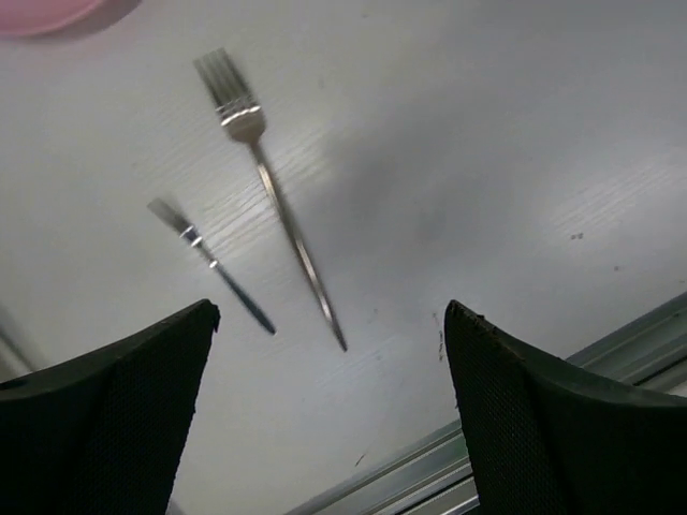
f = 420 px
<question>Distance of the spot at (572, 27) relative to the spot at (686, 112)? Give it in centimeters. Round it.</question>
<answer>around 10 centimetres</answer>
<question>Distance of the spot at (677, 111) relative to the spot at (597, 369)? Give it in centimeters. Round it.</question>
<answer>around 19 centimetres</answer>
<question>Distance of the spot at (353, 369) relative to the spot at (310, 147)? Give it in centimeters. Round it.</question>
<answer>around 17 centimetres</answer>
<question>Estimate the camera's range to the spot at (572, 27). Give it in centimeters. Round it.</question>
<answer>around 27 centimetres</answer>
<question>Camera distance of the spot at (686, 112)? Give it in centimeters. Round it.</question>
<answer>around 28 centimetres</answer>
